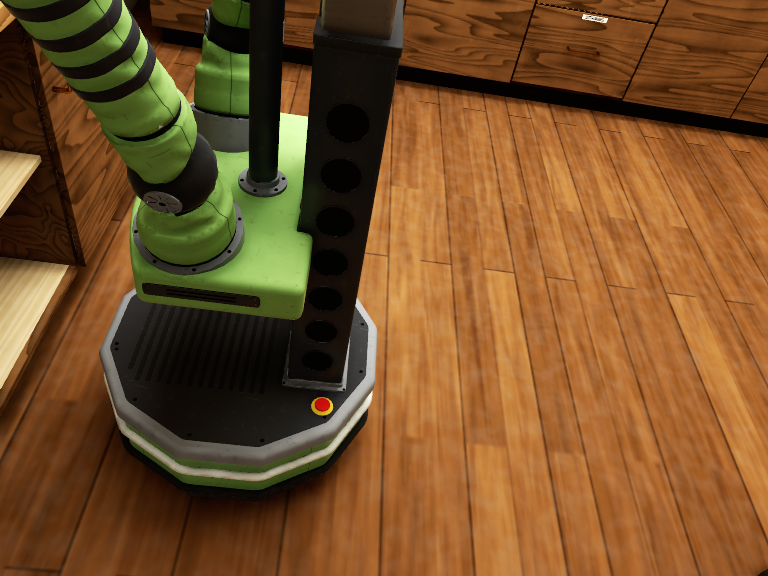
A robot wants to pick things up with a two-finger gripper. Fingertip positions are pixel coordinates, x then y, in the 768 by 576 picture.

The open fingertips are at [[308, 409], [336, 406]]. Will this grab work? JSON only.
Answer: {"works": true}

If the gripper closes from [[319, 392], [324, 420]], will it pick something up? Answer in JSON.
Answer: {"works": false, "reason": "blocked"}

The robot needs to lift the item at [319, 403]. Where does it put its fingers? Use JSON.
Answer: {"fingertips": [[309, 404], [335, 407]]}

